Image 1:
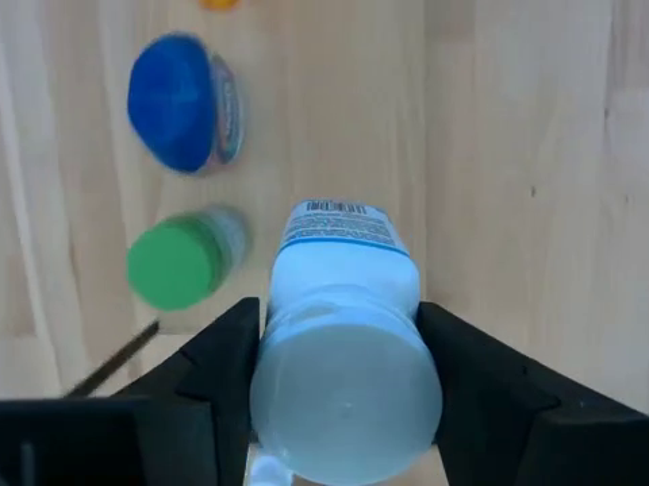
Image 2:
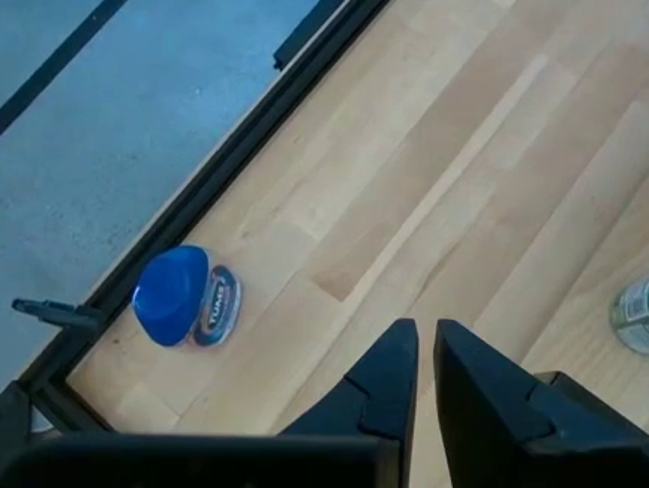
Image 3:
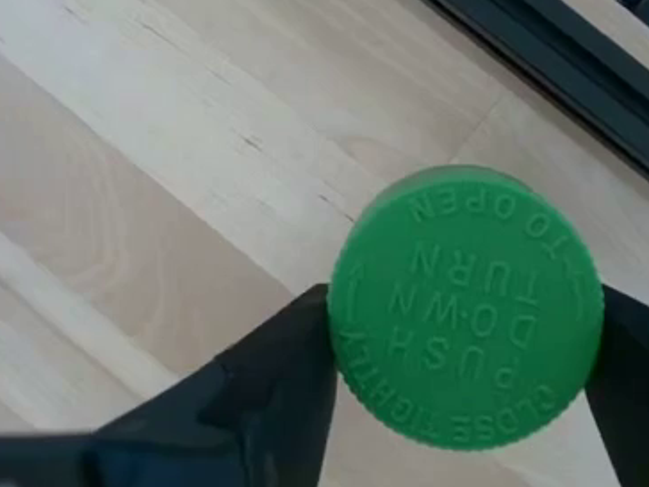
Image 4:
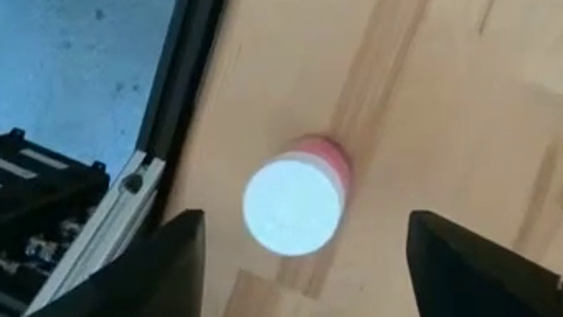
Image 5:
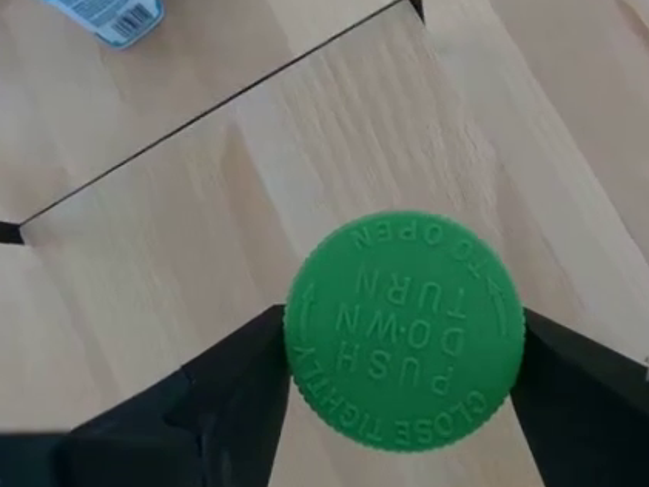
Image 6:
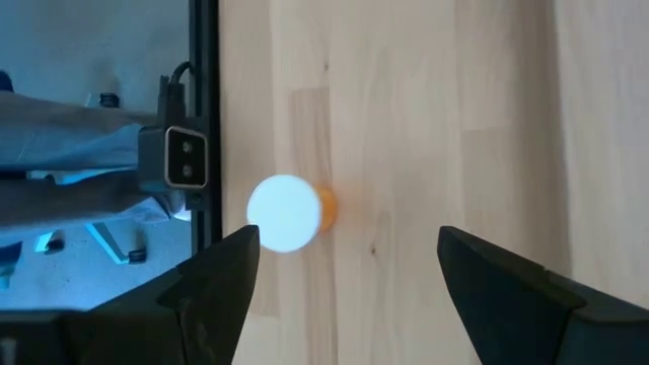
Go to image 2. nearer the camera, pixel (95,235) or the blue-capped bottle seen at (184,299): the blue-capped bottle seen at (184,299)
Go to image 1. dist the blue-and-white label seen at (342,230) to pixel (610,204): 31.5 centimetres
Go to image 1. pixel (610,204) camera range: 34.4 centimetres
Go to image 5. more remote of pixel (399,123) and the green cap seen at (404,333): pixel (399,123)
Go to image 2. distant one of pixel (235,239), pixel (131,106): pixel (131,106)
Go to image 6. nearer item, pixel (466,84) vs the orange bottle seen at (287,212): the orange bottle seen at (287,212)
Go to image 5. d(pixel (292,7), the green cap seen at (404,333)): 22.3 centimetres
